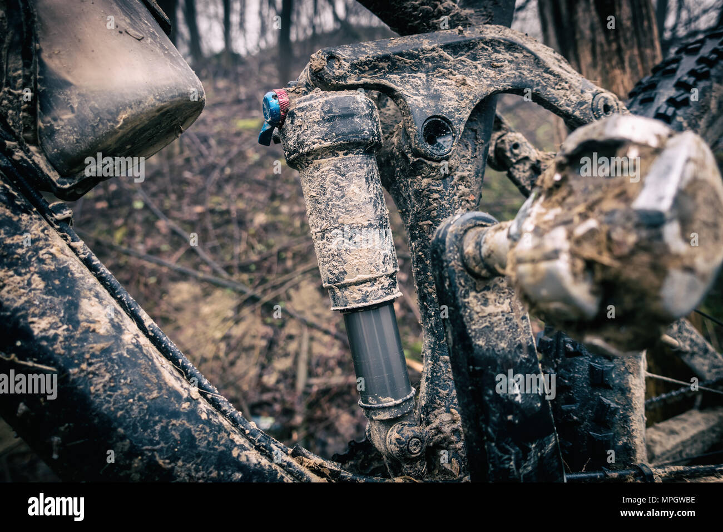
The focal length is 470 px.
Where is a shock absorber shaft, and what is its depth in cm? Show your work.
Position in the image: (351, 235)
Opposite edges: (317, 89), (392, 417)
Span in the image = √((392 − 317)² + (417 − 89)²) = 336 px
Actual span ≈ 17.0 cm
Distance from the camera = focal length × actual span ÷ span in the image = 470 × 17.0 ÷ 336 = 23.8 cm
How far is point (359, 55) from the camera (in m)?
0.247
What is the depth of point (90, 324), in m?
0.212
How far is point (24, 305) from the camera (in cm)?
20.2
